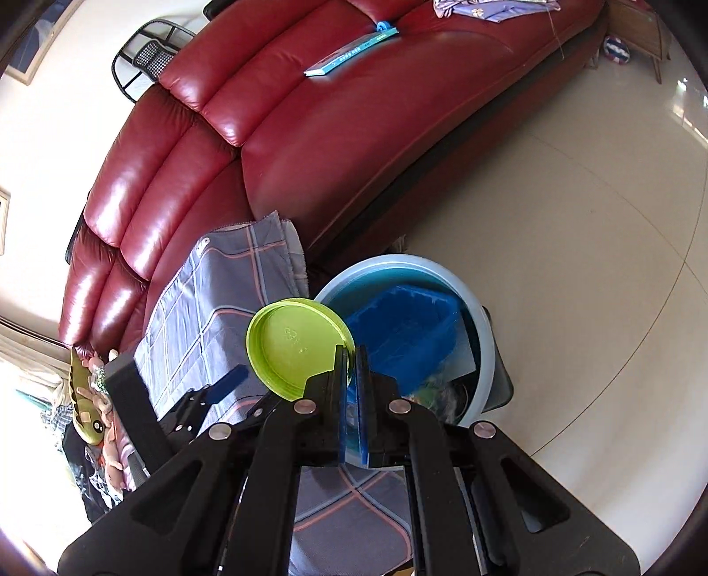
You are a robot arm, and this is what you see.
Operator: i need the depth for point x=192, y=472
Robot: Its depth is about 51 mm.
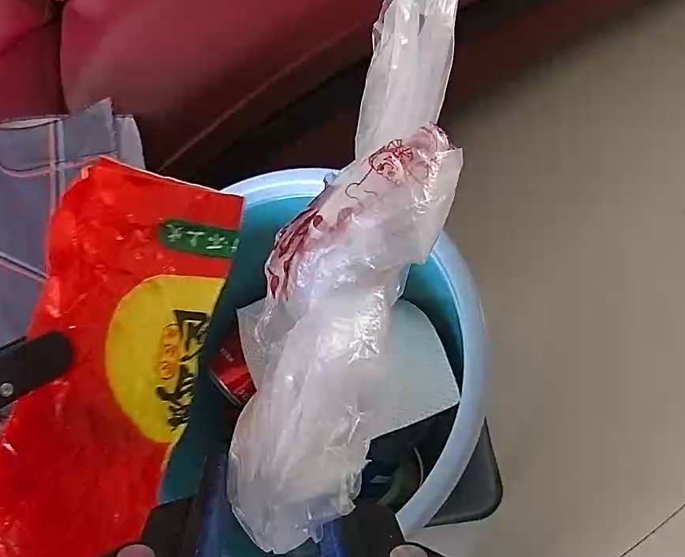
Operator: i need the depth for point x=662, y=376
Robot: Its depth is about 555 mm.
